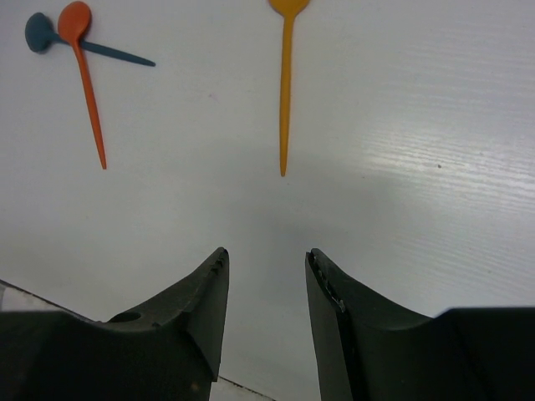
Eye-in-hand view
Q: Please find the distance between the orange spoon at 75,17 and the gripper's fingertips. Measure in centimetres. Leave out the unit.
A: 34.4
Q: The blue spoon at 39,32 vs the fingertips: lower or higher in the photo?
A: higher
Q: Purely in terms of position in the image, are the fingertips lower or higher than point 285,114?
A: lower
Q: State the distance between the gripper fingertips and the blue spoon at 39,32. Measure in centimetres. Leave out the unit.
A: 37.6
